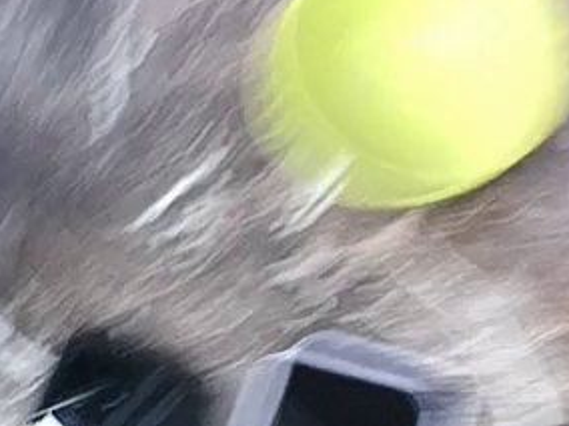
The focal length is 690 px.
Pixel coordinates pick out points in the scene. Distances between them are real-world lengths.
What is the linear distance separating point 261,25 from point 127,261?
0.136 metres

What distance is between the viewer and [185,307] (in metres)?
0.300

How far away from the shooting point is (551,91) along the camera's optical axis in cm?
24.1

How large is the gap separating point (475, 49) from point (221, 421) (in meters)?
0.192

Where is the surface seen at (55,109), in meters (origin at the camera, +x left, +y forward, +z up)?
(0.123, 0.353, 0.057)

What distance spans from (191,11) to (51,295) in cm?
16.5

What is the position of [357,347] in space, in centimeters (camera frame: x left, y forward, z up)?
(-3.1, 27.8, -5.4)

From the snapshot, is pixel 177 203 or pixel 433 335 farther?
pixel 177 203

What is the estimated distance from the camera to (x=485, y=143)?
0.278m

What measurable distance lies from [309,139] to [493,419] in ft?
0.445

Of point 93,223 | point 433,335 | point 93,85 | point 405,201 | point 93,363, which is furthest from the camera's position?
point 93,85

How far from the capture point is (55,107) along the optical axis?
0.353 meters

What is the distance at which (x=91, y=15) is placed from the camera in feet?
1.208

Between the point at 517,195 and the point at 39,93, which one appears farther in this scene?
the point at 39,93

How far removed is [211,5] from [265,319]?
168 millimetres

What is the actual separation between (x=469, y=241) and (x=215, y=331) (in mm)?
115

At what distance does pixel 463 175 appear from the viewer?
27.0cm

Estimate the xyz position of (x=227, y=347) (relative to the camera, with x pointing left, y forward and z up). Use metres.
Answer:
(0.024, 0.290, -0.057)

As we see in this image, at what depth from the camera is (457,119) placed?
289 millimetres

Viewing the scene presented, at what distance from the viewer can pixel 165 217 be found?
1.038ft

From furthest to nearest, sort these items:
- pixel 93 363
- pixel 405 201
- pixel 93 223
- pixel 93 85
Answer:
pixel 93 85, pixel 93 223, pixel 93 363, pixel 405 201

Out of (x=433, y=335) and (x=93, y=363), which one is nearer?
(x=433, y=335)

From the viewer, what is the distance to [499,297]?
0.272 m
